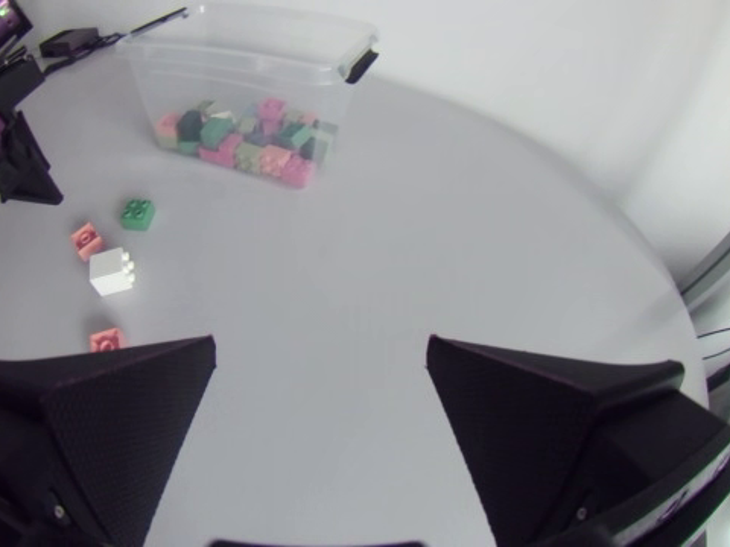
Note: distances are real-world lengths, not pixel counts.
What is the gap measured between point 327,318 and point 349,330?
0.077ft

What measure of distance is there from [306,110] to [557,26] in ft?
1.708

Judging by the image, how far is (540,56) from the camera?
1.622 feet

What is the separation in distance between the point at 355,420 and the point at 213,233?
9.61 inches

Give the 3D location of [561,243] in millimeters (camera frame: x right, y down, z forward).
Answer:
(298, -40, 461)

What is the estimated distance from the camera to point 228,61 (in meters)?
0.250

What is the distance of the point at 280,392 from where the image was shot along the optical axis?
0.279 meters

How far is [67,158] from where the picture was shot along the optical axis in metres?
0.370

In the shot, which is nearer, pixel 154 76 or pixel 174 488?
pixel 174 488

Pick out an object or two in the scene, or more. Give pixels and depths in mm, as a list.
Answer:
- container (233, 37): 386 mm

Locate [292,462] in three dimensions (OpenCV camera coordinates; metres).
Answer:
(-0.055, 0.156, 0.248)

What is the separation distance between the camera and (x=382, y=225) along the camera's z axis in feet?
1.326

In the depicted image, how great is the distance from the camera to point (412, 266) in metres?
0.380

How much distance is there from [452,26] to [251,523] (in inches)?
30.13

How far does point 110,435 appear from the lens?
5.2 centimetres

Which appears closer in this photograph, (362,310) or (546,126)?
(362,310)

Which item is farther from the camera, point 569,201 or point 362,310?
point 569,201

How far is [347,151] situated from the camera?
0.471 m
